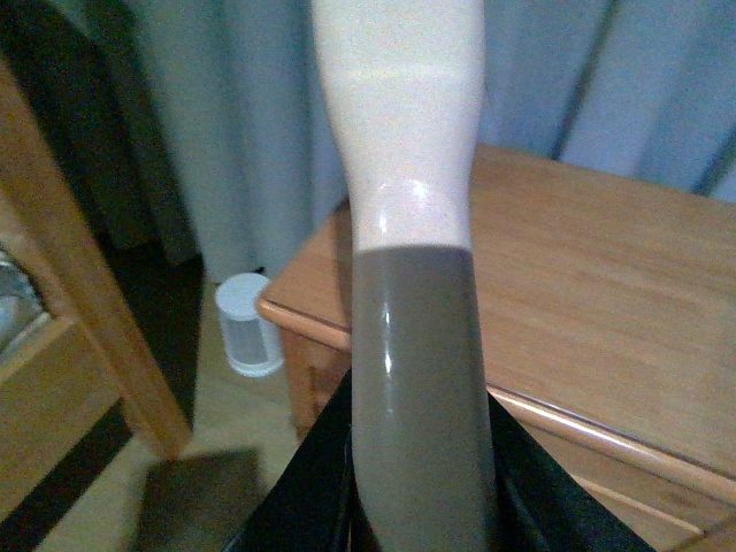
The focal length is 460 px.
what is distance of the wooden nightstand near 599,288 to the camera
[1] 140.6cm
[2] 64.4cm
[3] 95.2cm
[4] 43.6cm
4

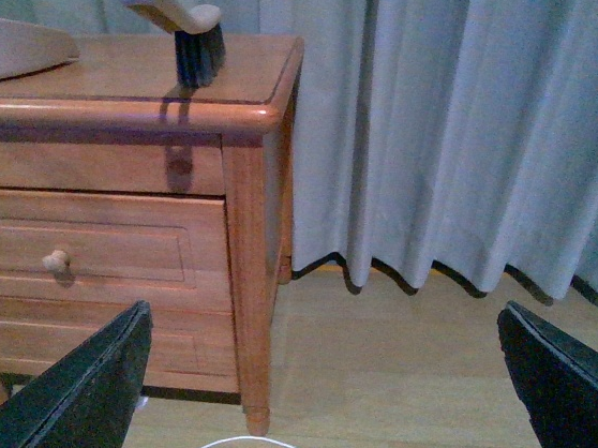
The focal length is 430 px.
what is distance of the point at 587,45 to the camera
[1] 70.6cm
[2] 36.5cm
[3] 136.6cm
1

